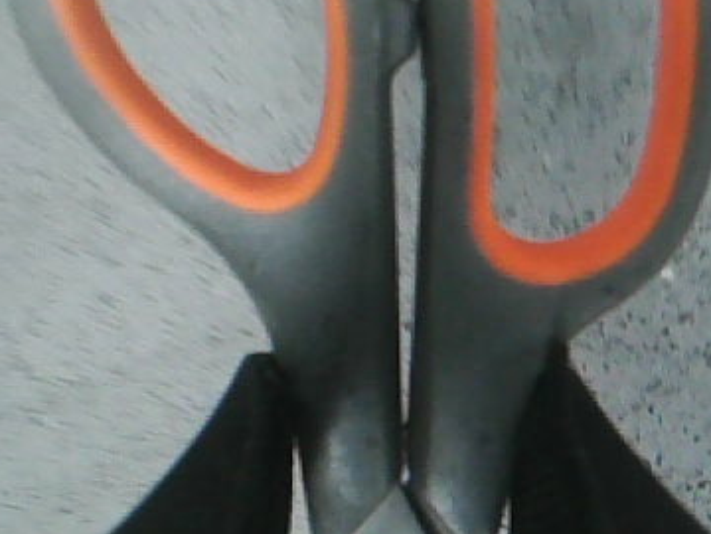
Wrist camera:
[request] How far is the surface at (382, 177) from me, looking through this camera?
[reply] 10.9 centimetres.
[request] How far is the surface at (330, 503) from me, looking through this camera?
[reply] 12.1 centimetres.
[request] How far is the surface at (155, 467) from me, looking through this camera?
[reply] 34.9 centimetres.
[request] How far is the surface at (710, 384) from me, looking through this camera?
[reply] 26.0 centimetres.
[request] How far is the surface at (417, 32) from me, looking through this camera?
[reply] 10.5 centimetres.
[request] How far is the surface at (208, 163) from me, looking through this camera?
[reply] 11.0 centimetres.
